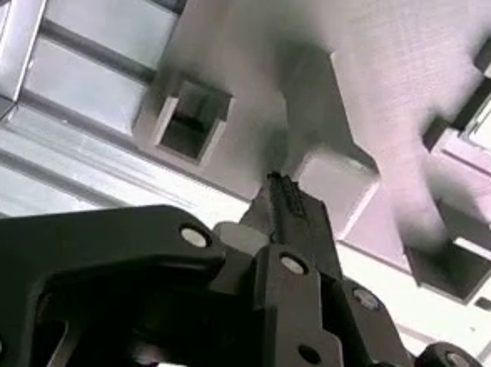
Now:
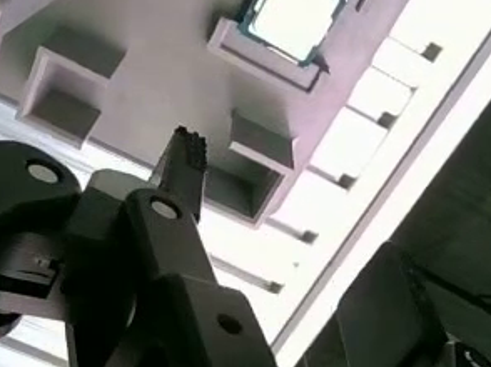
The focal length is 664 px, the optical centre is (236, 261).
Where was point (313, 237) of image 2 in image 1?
[490, 305]
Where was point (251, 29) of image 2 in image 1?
[472, 136]
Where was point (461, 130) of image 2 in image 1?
out of view
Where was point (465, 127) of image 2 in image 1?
out of view
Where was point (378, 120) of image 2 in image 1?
out of view
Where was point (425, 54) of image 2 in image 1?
out of view
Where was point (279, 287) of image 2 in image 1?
hidden
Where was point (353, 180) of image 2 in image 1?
out of view
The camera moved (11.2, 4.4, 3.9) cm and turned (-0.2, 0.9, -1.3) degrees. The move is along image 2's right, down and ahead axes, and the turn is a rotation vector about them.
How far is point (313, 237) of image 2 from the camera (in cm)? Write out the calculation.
Match in image 1: (490, 305)
Lens distortion: small
Corrected for the turn = (490, 305) rotated by (0.2, -0.9, 1.3) degrees = (477, 308)
Parallax in x = 477 − 313 = 164 px
Pixels from centre = 477 − 236 = 241 px
Depth = (focal length × move right − pixels from centre × move ahead) / parallax = (664 × 11.2 − 241 × 3.9) / 164 = (7436.8 − 939.9) / 164 = 6496.9 / 164 = 39.6 cm
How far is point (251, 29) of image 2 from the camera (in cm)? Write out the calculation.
Match in image 1: (472, 136)
Lens distortion: small
Corrected for the turn = (472, 136) rotated by (0.2, -0.9, 1.3) degrees = (463, 140)
Parallax in x = 463 − 251 = 212 px
Pixels from centre = 463 − 236 = 227 px
Depth = (focal length × move right − pixels from centre × move ahead) / parallax = (664 × 11.2 − 227 × 3.9) / 212 = (7436.8 − 885.3) / 212 = 6551.5 / 212 = 30.9 cm
